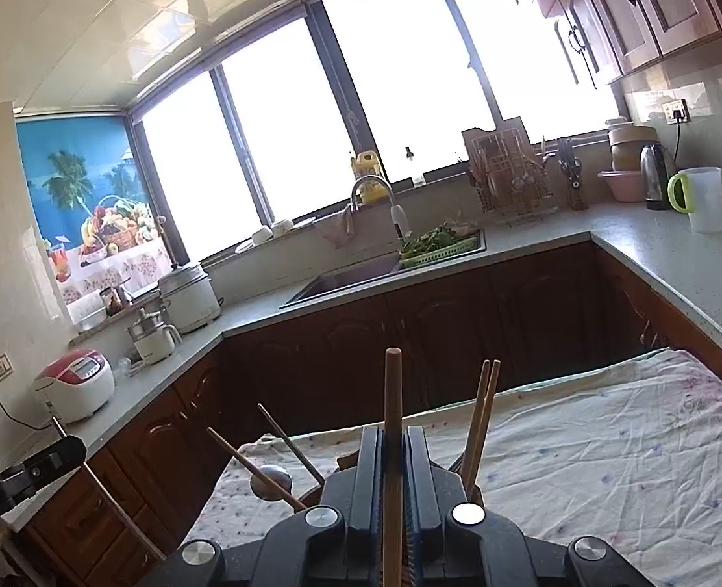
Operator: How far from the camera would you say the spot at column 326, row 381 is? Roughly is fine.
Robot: 152cm
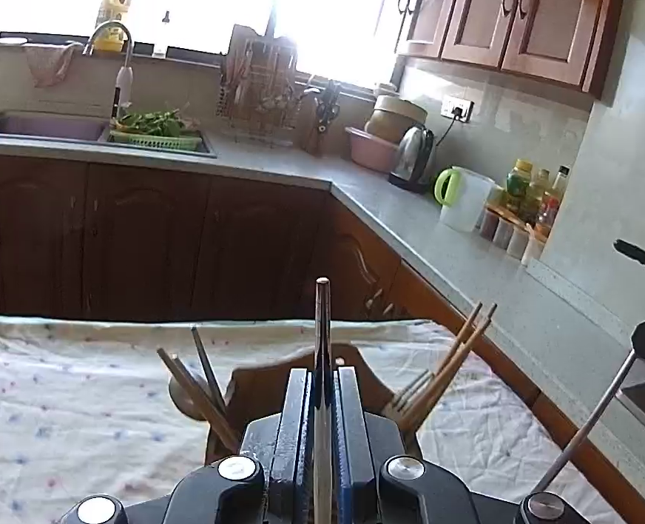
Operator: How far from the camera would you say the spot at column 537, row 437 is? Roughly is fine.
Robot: 54cm
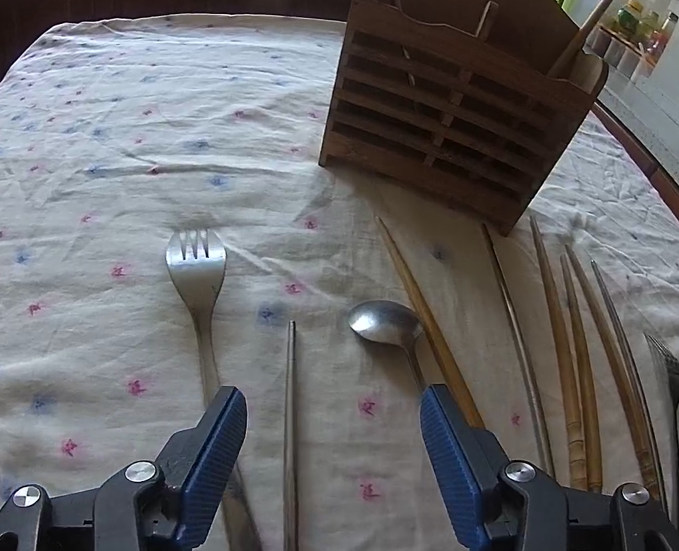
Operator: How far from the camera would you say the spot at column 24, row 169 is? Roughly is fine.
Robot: 21cm
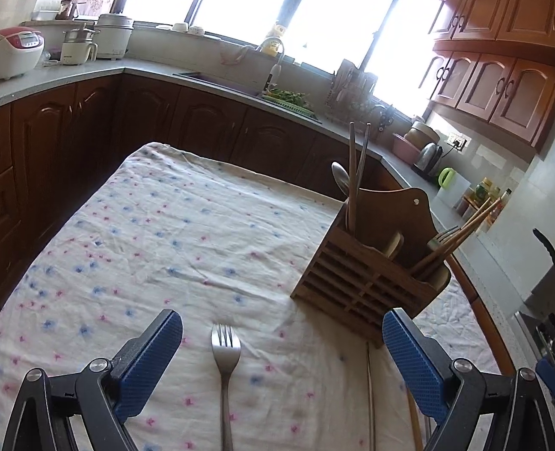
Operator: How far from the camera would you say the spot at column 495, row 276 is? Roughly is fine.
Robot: 60cm
